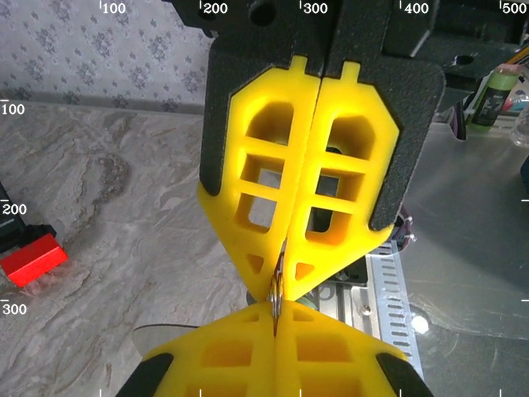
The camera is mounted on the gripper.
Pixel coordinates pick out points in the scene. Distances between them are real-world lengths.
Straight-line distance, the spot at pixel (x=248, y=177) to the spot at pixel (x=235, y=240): 0.7 inches.
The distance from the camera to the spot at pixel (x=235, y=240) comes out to 3.4 inches.
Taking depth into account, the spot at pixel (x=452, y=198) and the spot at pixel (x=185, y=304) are 17.1 inches apart.
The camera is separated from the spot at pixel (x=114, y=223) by 18.1 inches.
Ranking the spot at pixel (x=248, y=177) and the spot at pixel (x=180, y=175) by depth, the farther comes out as the spot at pixel (x=180, y=175).
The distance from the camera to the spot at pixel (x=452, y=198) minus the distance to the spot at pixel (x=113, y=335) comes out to 6.3 inches.
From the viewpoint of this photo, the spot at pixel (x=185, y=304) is 15.1 inches away.
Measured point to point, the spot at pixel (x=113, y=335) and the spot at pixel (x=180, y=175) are 10.2 inches apart.
